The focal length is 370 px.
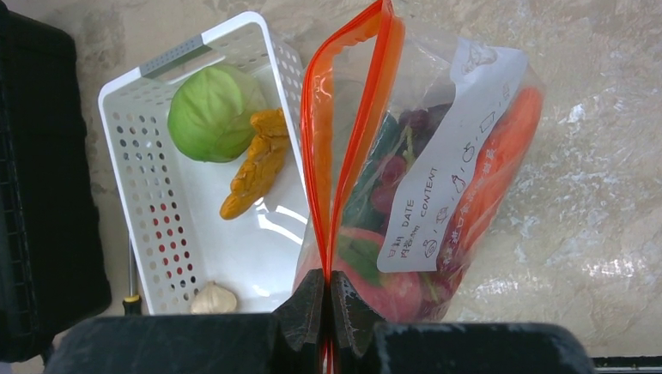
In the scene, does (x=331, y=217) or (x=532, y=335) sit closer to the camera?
(x=532, y=335)

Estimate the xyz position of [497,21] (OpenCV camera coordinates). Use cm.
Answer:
(14.6, -14.4, 32.2)

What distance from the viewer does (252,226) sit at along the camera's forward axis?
1.395ft

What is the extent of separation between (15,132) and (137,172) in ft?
0.487

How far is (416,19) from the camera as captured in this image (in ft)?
1.136

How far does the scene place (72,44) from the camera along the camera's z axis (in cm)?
51.0

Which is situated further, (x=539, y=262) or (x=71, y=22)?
(x=71, y=22)

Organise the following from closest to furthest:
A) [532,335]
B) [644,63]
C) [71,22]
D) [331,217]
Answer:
[532,335], [331,217], [644,63], [71,22]

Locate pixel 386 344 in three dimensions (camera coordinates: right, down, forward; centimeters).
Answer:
(0.5, 1.4, 3.4)

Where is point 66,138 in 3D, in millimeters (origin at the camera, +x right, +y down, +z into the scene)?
(-347, -64, 486)

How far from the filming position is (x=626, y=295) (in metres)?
0.301

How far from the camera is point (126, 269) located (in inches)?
19.94

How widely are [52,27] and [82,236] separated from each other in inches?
11.10

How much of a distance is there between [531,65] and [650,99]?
0.092 metres

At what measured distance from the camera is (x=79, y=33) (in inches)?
20.04

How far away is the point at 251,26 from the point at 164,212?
0.773ft

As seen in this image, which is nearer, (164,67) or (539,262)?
(539,262)

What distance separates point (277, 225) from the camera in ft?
1.354

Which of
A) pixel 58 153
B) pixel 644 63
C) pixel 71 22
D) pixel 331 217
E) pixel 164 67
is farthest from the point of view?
pixel 71 22

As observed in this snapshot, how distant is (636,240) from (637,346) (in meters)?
0.088

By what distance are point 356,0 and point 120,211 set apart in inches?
15.85

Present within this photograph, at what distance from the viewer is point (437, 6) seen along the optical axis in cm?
33.9

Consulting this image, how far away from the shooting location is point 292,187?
1.319 feet
